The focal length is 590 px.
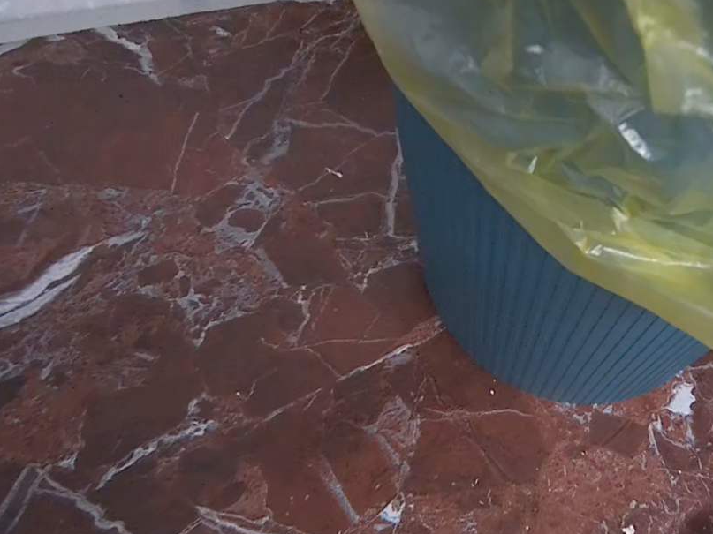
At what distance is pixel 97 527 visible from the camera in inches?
12.81

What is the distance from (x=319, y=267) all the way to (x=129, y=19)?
0.757ft

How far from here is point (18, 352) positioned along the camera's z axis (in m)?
0.372

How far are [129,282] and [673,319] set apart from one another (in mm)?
313

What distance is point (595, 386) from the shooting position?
11.20 inches

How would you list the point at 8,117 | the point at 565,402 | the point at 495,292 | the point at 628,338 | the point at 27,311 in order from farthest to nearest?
the point at 8,117 > the point at 27,311 > the point at 565,402 > the point at 495,292 > the point at 628,338

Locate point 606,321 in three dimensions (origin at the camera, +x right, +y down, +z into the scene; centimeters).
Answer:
(9.4, 2.0, 21.0)

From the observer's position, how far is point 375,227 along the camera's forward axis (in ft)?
1.263

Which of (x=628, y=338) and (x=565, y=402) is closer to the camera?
(x=628, y=338)

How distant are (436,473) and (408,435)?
0.024 meters

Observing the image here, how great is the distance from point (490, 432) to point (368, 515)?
72 millimetres

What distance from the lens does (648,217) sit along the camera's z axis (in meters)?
0.136

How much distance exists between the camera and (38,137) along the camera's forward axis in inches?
17.20

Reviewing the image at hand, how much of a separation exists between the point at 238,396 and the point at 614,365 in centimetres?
19.7

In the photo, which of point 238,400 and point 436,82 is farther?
point 238,400

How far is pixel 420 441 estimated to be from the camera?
321 millimetres

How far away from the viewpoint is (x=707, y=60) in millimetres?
72

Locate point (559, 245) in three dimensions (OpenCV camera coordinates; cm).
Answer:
(5.5, -0.5, 15.4)

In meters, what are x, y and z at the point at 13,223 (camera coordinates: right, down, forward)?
(-0.179, -0.023, 0.409)

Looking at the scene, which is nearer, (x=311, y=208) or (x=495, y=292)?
(x=495, y=292)

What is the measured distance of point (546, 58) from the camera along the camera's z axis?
0.106m

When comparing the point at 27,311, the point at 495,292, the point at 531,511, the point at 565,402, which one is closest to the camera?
the point at 495,292

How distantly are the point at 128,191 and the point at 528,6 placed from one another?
1.149 feet
